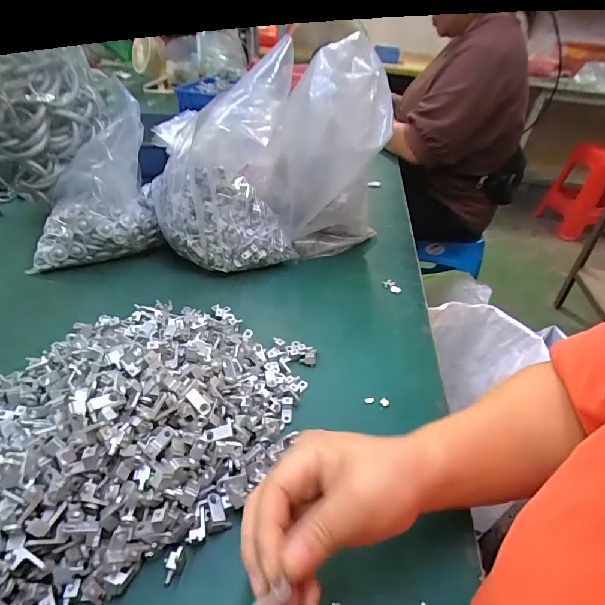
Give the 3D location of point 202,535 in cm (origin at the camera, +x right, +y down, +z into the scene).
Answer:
(-7.0, 16.1, 27.8)

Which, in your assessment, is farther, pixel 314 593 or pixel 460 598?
pixel 460 598

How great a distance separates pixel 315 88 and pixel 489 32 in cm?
50.6

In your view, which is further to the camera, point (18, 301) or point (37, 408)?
point (18, 301)

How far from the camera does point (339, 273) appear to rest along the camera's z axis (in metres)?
0.572

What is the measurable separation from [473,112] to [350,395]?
71.5 centimetres

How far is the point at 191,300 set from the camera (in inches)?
19.97

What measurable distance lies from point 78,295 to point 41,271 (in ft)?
0.256

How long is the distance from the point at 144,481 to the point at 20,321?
303mm

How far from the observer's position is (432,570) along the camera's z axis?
0.901ft

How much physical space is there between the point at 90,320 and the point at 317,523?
38.2cm

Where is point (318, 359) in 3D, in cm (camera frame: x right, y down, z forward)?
(1.8, 6.1, 43.2)

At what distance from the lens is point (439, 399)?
395 millimetres

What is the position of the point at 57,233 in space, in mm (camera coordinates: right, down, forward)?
(-325, -92, 530)

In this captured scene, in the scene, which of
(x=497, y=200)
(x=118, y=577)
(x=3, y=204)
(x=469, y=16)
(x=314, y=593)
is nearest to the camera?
(x=314, y=593)

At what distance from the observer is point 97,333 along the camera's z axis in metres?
0.408

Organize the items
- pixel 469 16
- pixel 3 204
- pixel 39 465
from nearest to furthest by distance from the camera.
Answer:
pixel 39 465, pixel 3 204, pixel 469 16

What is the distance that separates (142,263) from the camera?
0.565 meters

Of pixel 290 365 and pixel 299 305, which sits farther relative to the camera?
pixel 299 305

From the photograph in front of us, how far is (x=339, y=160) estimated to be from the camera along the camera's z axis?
0.510 metres

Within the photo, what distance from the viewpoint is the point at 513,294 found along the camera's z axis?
1.706 m

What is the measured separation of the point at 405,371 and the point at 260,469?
18.8cm

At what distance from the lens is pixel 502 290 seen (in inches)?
66.93
